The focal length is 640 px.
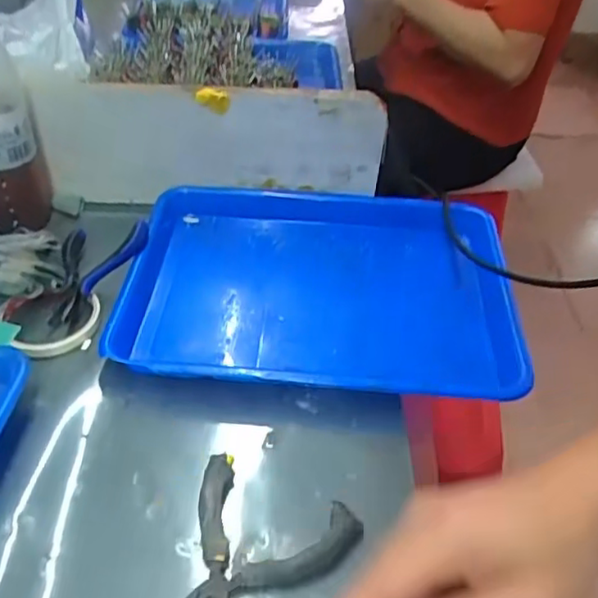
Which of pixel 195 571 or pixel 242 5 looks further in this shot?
pixel 242 5

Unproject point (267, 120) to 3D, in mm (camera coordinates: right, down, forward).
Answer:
(-30, -169, 605)

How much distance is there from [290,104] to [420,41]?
474 millimetres

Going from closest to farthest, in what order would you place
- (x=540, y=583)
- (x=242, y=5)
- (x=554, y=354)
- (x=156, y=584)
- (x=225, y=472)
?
1. (x=540, y=583)
2. (x=156, y=584)
3. (x=225, y=472)
4. (x=242, y=5)
5. (x=554, y=354)

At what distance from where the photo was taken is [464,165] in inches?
41.61

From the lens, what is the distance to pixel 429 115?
1.026 metres

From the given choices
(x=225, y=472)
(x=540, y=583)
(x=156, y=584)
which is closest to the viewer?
(x=540, y=583)

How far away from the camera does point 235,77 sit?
82.1cm

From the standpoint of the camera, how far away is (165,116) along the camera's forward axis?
1.945ft

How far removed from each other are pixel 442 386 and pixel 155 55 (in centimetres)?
59.7

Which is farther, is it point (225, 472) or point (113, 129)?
point (113, 129)

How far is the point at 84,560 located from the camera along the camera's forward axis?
0.392 meters

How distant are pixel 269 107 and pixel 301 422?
0.956ft

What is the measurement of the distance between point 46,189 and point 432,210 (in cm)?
39.2

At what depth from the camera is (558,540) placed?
29.5cm

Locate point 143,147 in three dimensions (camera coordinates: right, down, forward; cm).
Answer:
(-15.1, -14.8, 62.0)

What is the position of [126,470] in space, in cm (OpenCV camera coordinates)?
(-12.2, 12.1, 44.5)

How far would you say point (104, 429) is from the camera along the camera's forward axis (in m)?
0.469

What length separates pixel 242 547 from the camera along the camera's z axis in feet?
1.332

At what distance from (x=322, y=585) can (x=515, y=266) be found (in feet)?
5.689

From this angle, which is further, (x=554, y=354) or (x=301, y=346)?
(x=554, y=354)

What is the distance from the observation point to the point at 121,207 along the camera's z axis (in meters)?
0.672

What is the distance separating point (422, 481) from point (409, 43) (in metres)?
0.640
